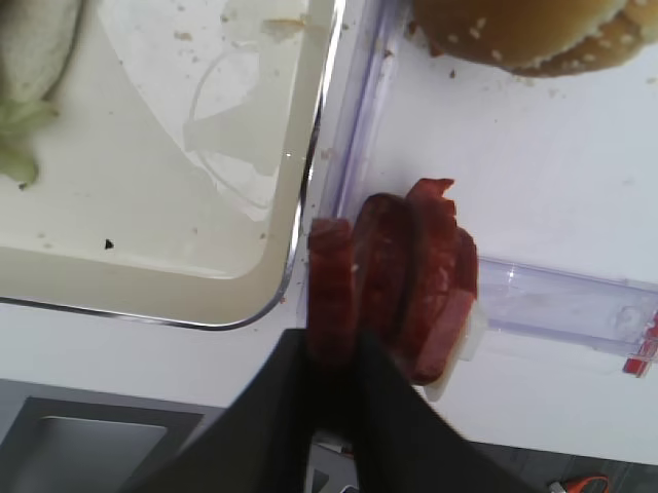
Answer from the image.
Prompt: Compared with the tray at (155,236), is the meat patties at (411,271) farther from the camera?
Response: No.

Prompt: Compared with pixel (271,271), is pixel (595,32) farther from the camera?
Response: No.

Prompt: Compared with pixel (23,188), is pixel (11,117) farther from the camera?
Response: No.

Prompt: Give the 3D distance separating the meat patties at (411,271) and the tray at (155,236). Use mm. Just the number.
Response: 111

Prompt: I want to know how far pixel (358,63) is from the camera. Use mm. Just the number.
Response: 191

